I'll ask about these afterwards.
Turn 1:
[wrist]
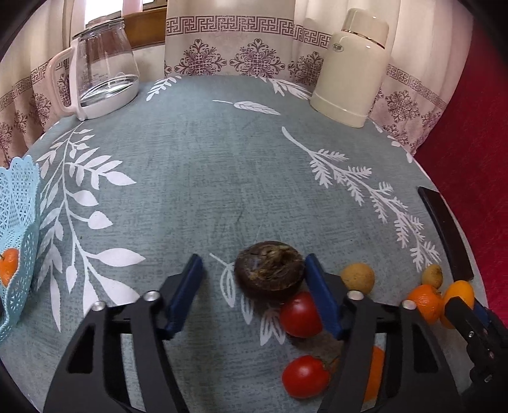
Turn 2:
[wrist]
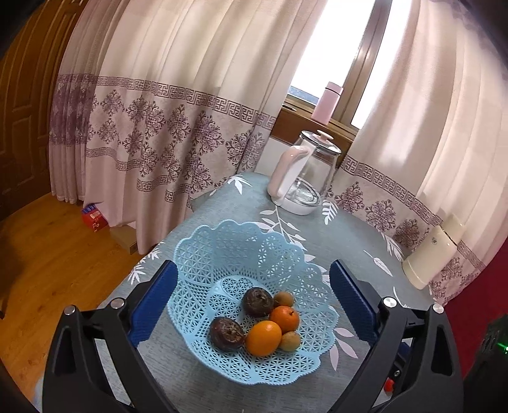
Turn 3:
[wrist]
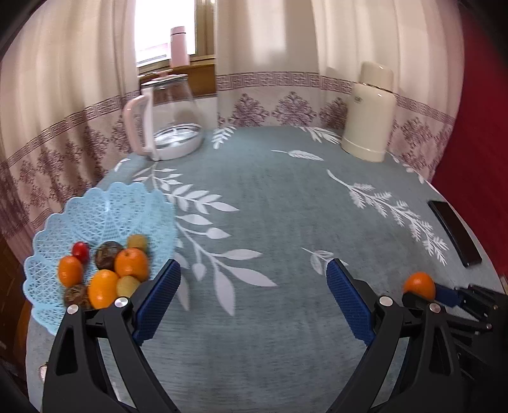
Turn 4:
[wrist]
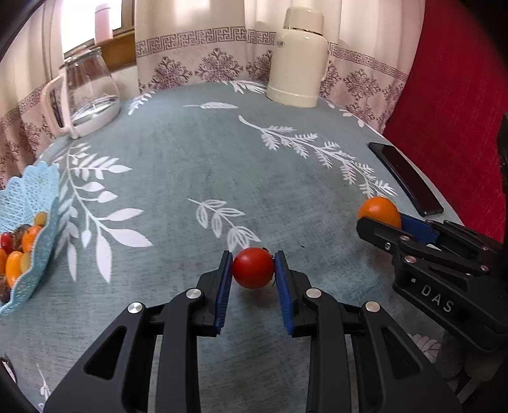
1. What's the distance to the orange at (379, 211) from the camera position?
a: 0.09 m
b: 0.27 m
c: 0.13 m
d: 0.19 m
c
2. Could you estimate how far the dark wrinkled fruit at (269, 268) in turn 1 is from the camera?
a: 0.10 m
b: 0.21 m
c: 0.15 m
a
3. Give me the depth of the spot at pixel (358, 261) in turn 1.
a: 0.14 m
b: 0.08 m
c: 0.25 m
a
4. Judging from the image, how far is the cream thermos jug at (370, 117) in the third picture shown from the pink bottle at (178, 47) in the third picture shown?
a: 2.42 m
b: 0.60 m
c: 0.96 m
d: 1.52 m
b
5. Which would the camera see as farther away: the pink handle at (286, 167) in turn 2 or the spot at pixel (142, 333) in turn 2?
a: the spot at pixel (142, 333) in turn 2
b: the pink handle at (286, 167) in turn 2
b
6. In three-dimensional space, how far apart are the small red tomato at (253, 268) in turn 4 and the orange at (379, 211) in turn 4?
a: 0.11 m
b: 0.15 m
a
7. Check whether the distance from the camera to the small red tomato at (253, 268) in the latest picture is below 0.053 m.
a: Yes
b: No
b
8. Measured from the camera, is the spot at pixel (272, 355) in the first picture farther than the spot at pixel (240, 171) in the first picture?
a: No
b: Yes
a
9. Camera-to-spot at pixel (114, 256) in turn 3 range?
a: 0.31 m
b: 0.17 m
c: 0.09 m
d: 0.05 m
b
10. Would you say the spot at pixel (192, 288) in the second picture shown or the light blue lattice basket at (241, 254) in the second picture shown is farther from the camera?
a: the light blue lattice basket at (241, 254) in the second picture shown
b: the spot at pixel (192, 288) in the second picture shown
a
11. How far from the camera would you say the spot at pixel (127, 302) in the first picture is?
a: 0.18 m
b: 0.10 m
b
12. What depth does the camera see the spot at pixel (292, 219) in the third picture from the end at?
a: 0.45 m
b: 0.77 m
a
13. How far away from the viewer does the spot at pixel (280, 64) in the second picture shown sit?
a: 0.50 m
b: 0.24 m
a
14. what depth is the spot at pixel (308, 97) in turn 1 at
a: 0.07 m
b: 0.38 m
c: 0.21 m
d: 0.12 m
b
